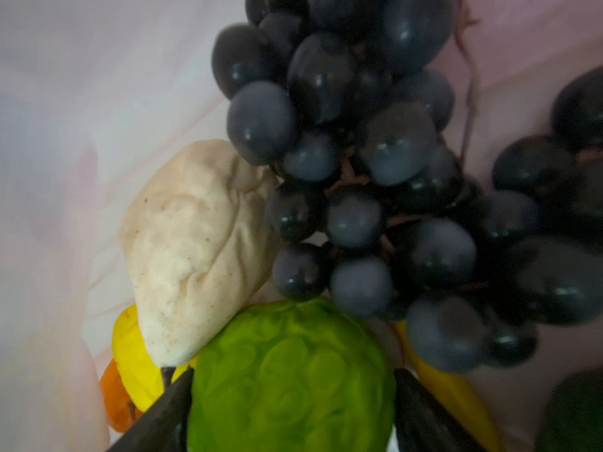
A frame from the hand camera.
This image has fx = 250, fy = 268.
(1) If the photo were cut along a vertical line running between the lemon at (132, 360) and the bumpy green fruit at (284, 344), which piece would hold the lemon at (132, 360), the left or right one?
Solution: left
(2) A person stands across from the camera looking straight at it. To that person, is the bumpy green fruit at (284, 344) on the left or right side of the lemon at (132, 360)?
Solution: left
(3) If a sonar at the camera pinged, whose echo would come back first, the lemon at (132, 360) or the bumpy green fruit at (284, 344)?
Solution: the bumpy green fruit
